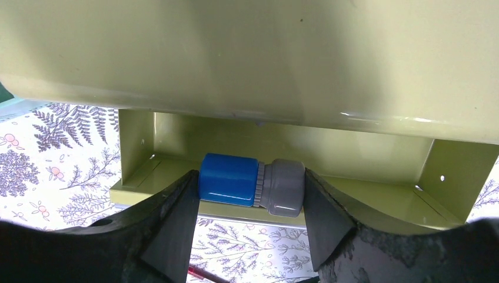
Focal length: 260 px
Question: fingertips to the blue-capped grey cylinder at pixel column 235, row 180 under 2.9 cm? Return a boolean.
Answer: true

